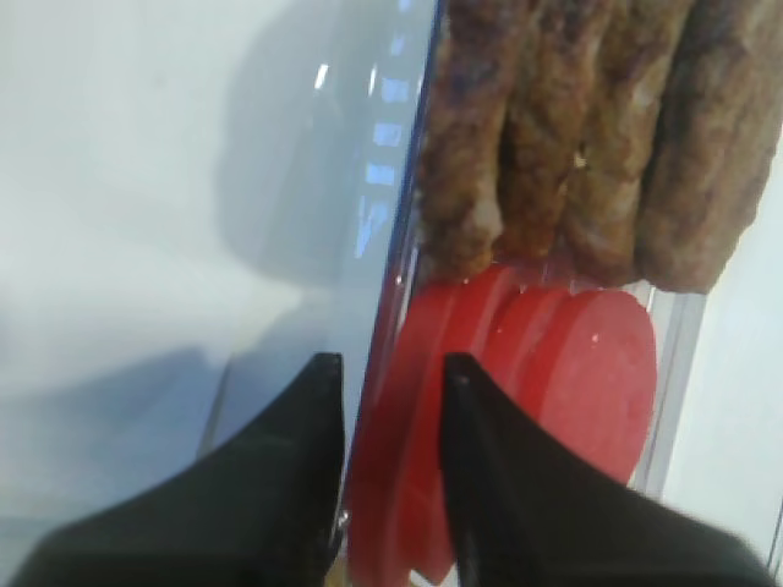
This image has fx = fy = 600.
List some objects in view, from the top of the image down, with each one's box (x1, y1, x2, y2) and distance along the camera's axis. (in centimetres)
1. brown grilled sausage: [637, 0, 783, 292]; 13.7 cm
2. brown grilled sausage: [562, 0, 694, 285]; 12.7 cm
3. brown grilled sausage: [498, 0, 613, 258]; 11.0 cm
4. brown grilled sausage: [417, 0, 530, 279]; 9.6 cm
5. red tomato slice: [400, 265, 520, 585]; 13.7 cm
6. red tomato slice: [346, 285, 458, 587]; 12.2 cm
7. red tomato slice: [481, 287, 570, 401]; 14.5 cm
8. red tomato slice: [520, 290, 656, 483]; 17.0 cm

